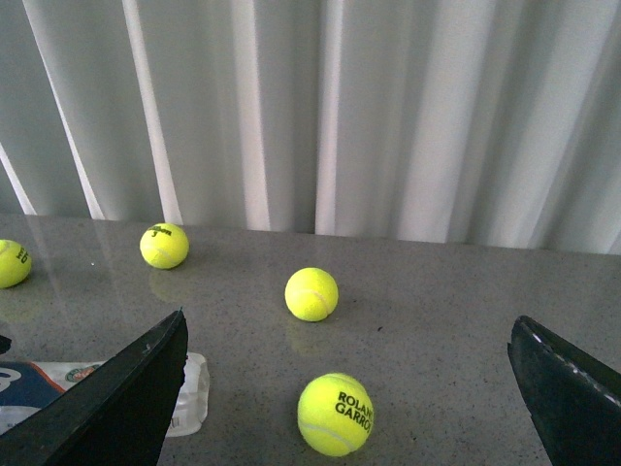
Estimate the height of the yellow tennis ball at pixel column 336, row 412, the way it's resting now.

As it sits, the yellow tennis ball at pixel column 336, row 412 is 7.2 cm tall.

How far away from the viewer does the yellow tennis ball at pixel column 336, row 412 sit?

In this image, the depth of the yellow tennis ball at pixel column 336, row 412 is roughly 31.1 cm.

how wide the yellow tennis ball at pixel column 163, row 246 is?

Measured across, the yellow tennis ball at pixel column 163, row 246 comes to 6.8 cm.

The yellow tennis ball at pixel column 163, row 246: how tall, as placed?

As it sits, the yellow tennis ball at pixel column 163, row 246 is 6.4 cm tall.

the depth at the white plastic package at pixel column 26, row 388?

By my estimate, the white plastic package at pixel column 26, row 388 is 33.1 cm from the camera.

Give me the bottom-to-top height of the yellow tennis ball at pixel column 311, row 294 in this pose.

In this pose, the height of the yellow tennis ball at pixel column 311, row 294 is 6.4 cm.

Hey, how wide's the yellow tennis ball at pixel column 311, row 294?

To fit around the yellow tennis ball at pixel column 311, row 294, the fingers should spread 6.6 cm.

